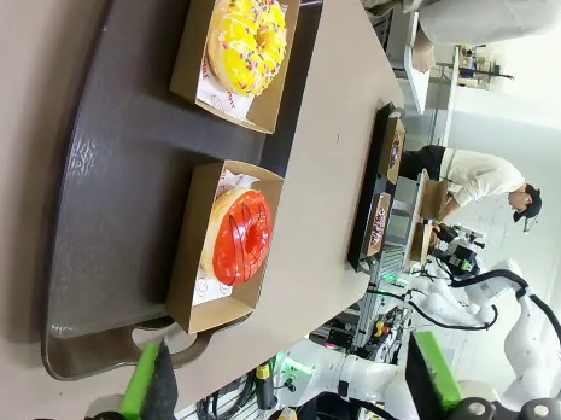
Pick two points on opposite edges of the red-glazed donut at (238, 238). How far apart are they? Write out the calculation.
Real span ≈ 8.9 cm
Edges: (228, 283), (248, 190)
Span in the image = √((248 − 228)² + (283 − 190)²) = 95 px
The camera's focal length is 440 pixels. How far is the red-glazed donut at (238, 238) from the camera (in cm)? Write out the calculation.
Distance = focal length × real span ÷ span in the image = 440 × 8.9 ÷ 95 = 41.2 cm
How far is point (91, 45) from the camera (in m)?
0.237
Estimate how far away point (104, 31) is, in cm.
23.8
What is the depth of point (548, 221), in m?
4.182
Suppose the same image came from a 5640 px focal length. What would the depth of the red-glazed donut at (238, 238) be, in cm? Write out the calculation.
Distance = focal length × real span ÷ span in the image = 5640 × 8.9 ÷ 95 = 528.4 cm
